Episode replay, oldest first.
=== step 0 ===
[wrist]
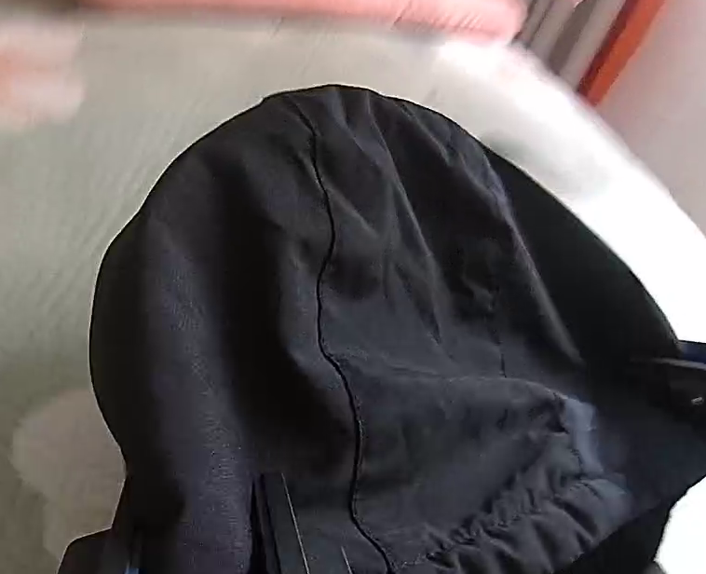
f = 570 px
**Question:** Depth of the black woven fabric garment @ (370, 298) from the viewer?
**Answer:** Around 0.157 meters

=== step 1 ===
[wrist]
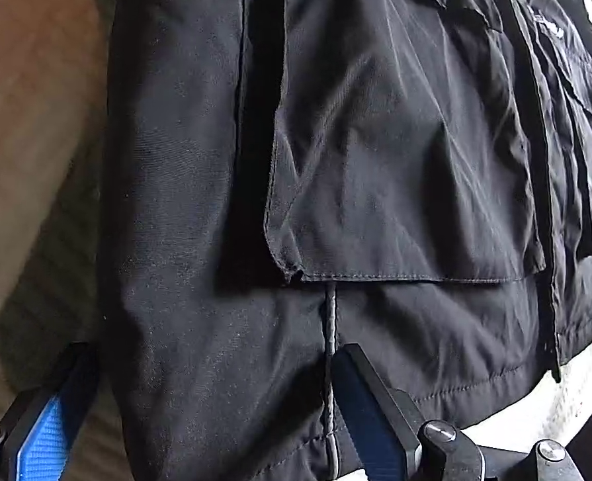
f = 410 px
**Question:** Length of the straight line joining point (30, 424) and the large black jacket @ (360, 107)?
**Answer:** Around 0.122 meters

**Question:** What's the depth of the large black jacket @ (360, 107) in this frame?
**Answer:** Around 0.120 meters

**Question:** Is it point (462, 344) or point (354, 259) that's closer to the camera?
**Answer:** Point (354, 259)

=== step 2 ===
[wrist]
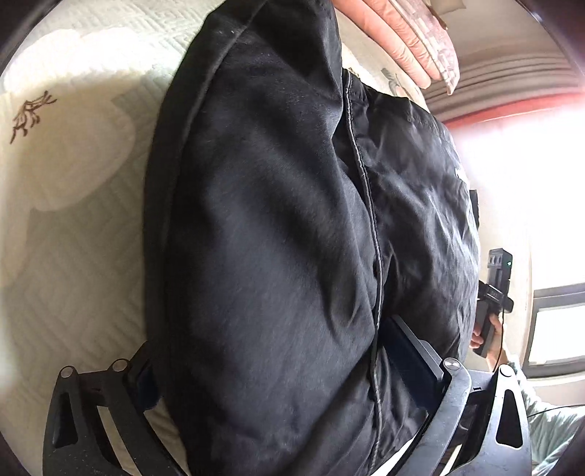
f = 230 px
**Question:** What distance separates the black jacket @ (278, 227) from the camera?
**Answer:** Around 0.076 meters

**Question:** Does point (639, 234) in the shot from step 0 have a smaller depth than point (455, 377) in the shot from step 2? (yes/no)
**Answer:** No

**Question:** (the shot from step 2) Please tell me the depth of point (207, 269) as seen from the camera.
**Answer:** Around 0.065 meters

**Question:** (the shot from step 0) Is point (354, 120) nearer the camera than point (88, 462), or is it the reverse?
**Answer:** Point (354, 120)

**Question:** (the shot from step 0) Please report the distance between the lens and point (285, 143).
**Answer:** Around 0.152 meters

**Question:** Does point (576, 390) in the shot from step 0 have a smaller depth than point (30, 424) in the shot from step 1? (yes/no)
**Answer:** No

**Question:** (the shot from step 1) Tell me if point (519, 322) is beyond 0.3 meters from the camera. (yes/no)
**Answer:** No

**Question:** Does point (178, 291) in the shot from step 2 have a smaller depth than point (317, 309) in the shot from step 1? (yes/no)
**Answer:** Yes

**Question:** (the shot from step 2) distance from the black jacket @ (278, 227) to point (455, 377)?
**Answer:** Around 0.084 meters

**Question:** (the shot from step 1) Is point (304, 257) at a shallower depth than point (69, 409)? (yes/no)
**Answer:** No

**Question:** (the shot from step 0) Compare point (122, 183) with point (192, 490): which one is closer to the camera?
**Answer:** Point (192, 490)

